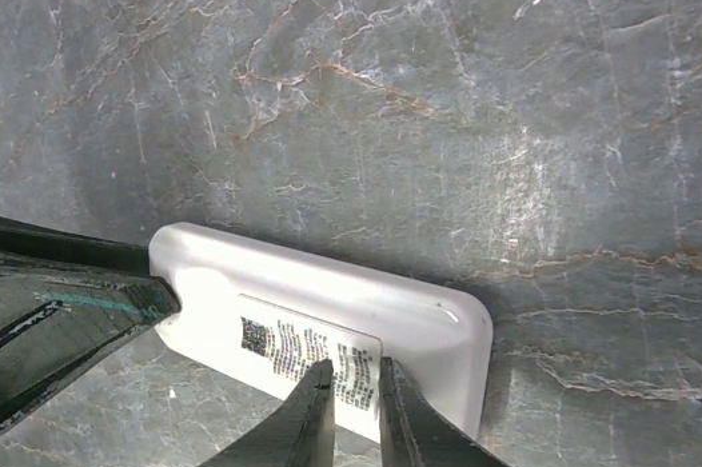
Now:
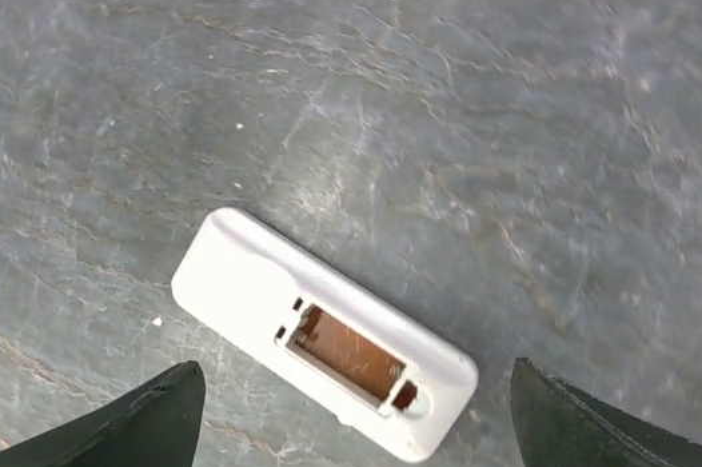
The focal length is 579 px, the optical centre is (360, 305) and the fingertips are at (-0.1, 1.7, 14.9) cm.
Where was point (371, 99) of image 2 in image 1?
[163, 54]
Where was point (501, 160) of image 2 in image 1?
out of view
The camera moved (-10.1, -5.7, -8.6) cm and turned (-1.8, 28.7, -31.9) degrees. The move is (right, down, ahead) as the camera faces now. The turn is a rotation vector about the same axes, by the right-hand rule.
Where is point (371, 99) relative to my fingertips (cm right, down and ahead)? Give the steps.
In image 1: (163, 54)
Lens distortion: small
With the camera's turn undone = (163, 54) rotated by (1.8, -28.7, 31.9) degrees = (3, -223)
Parallax in x = 3 - 371 = -368 px
Pixels from centre = 3 - 360 = -357 px
Depth = (focal length * move right - pixels from centre * move ahead) / parallax = (579 * (-10.1) - (-357) * (-8.6)) / (-368) = (-5847.9 - 3070.2) / (-368) = -8918.1 / (-368) = 24.2 cm
Right of the camera = (x - centre x) * depth / focal length = (371 - 360) * 24.2 / 579 = 0.5 cm
Down from the camera = (y - centre y) * depth / focal length = (99 - 305) * 24.2 / 579 = -8.6 cm
Offset = (right, down, depth) - fingertips = (0.5, -8.6, 24.2) - (-0.1, 1.7, 14.9) = (0.6, -10.3, 9.3) cm
If I closed now, would that point be between the fingertips? no
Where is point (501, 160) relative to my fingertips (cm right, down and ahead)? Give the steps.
In image 1: out of view, so can't triangulate
Estimated depth ~ 23.3 cm
Right of the camera = (x - centre x) * depth / focal length = (501 - 360) * 23.3 / 579 = 5.7 cm
Down from the camera = (y - centre y) * depth / focal length = (160 - 305) * 23.3 / 579 = -5.8 cm
Offset = (right, down, depth) - fingertips = (5.7, -5.8, 23.3) - (-0.1, 1.7, 14.9) = (5.8, -7.5, 8.4) cm
If I closed now, would that point be between the fingertips? no
